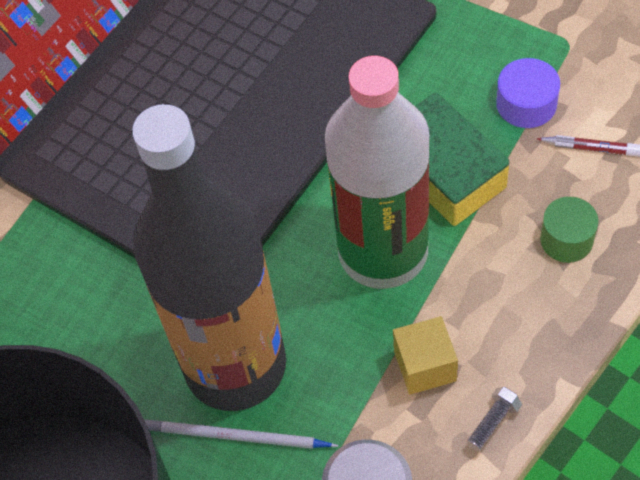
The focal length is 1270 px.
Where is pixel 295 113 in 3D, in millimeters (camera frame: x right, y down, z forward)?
(-20, -101, 1018)

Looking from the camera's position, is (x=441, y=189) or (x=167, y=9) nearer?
(x=441, y=189)

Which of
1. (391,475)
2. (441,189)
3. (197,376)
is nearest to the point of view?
(391,475)

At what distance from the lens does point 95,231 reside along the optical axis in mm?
978

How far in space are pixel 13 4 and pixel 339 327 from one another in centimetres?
36.3

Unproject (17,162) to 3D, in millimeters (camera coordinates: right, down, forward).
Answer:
(-241, -62, 1013)

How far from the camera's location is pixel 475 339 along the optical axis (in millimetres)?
924

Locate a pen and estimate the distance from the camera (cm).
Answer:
(236,434), 89.1 cm

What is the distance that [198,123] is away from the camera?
101.8 centimetres

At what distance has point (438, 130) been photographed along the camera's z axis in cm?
96.8

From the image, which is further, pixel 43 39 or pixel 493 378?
pixel 43 39

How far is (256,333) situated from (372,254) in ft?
0.401

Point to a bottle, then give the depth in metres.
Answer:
(205, 271), 0.738 metres

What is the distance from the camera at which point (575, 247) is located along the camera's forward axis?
3.048ft

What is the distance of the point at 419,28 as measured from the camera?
1.051m

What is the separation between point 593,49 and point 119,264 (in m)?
0.423

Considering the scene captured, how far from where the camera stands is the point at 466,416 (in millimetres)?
895

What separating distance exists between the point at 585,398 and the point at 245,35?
0.763 m

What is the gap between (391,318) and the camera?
93.5 cm
